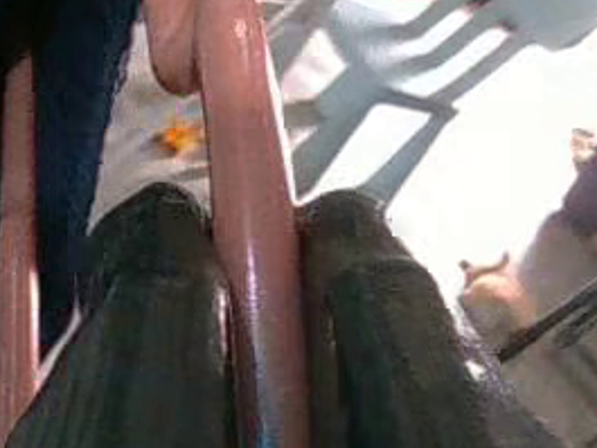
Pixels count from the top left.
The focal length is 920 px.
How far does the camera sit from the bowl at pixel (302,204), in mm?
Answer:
I don't see a bowl.
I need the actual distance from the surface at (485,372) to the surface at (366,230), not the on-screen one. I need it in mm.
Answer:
18 millimeters
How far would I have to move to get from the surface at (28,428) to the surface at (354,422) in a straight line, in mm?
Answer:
23 millimeters
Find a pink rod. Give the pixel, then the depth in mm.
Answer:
(248,88), 87 millimeters
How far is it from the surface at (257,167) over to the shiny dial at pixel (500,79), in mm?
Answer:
This photo doesn't show any shiny dial.
